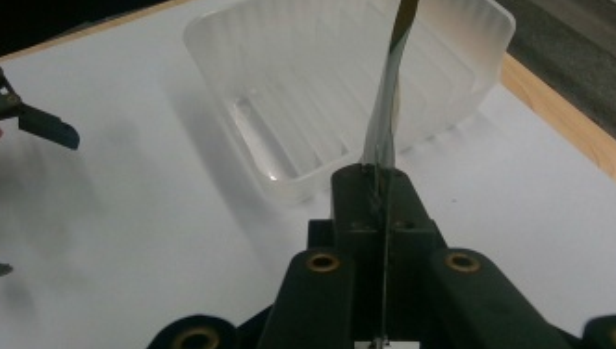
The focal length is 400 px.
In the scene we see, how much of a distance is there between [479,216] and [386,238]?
267 millimetres

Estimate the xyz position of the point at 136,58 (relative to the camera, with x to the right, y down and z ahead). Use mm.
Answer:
(-173, -118, 419)

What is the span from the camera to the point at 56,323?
283 mm

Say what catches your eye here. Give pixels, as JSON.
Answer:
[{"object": "packet", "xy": [388, 91]}]

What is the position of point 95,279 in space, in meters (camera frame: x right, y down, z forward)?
(-0.152, 0.075, 0.298)

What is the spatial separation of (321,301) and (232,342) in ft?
0.047

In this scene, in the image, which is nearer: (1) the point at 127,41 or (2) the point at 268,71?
(2) the point at 268,71

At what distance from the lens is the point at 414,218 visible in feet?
0.270

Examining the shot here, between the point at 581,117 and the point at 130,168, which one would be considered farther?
the point at 581,117

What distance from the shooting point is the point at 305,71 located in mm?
387

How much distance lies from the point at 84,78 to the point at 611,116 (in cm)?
138.9

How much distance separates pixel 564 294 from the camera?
0.279 m

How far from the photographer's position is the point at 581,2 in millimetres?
1450

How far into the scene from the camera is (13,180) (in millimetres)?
343

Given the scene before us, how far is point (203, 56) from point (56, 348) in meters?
0.227

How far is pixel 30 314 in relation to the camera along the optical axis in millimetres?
287

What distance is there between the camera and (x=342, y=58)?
1.252 ft

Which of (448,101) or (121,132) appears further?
(121,132)
